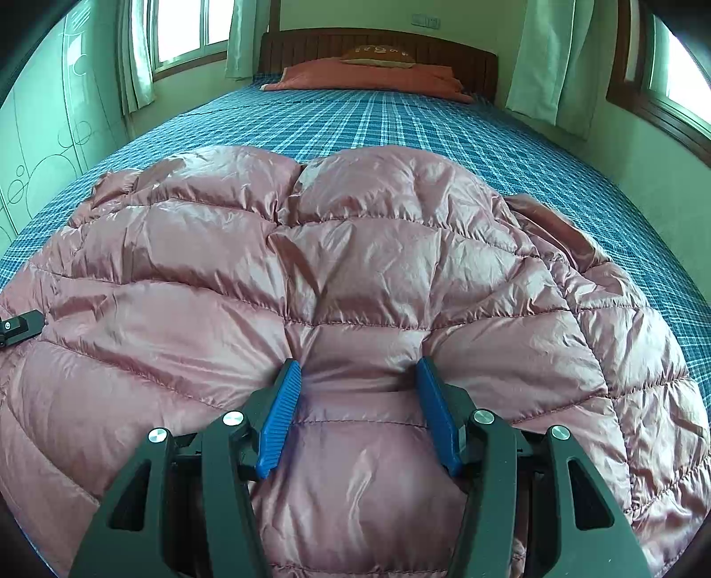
Quick one: depth of the spot at pixel (396,344) (inches)?
About 5.1 inches.

Identify whichever of the spot at pixel (155,264) and the spot at pixel (533,128) lies farther from the camera.
The spot at pixel (533,128).

is the spot at pixel (176,322) behind the spot at pixel (381,111) depth-wise
No.

